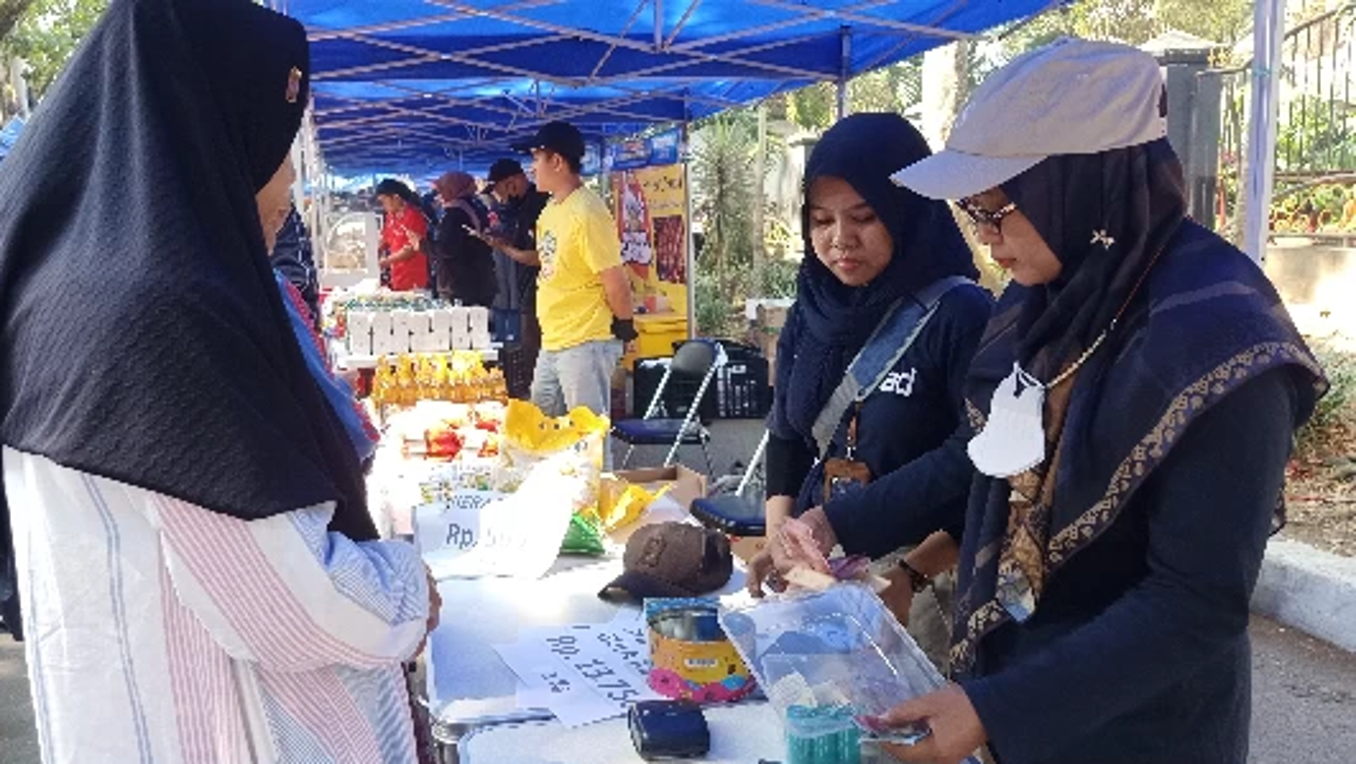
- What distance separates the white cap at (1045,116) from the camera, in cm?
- 158.5cm
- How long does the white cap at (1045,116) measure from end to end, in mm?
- 283mm
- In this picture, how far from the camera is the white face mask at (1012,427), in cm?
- 166.2cm
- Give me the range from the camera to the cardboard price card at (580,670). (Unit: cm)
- 205.0cm
